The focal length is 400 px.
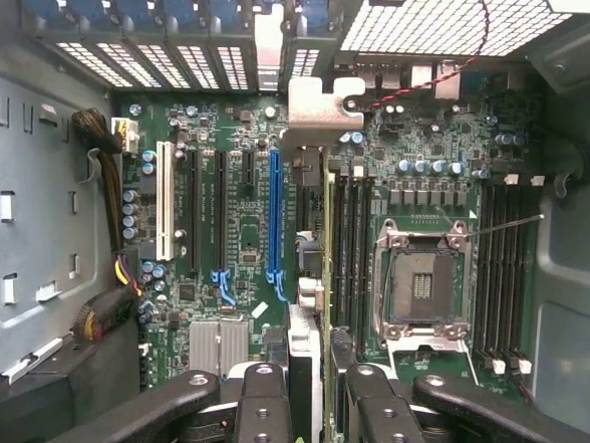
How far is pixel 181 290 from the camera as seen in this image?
0.298m

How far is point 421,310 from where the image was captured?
1.018ft

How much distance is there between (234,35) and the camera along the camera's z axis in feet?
0.615

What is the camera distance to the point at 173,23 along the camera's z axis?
18.3 centimetres

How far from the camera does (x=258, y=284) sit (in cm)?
30.3

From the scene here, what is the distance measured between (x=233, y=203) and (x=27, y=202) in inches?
5.42

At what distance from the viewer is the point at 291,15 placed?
186 millimetres

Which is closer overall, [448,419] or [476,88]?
[448,419]

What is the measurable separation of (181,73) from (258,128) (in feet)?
0.234

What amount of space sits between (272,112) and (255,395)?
9.28 inches

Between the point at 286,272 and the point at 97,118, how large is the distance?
6.53 inches

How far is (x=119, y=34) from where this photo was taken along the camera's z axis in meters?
0.185

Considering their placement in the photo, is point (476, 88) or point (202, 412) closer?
point (202, 412)

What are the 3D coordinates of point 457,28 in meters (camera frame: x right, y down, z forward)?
(0.091, -0.108, 0.222)

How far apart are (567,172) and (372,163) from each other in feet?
0.459

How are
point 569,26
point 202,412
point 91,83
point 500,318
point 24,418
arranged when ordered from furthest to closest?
point 500,318
point 91,83
point 569,26
point 24,418
point 202,412

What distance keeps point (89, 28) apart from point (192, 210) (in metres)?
0.138

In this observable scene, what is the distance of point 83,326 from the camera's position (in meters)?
0.230

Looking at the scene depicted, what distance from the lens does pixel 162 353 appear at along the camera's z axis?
0.302m

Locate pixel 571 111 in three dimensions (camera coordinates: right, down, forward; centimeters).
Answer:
(19.7, -7.9, 28.3)

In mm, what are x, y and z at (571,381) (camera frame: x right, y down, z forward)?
(195, 113, 281)

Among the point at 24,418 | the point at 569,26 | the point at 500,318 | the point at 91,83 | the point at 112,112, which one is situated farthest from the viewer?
the point at 500,318

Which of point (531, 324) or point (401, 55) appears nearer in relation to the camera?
point (401, 55)
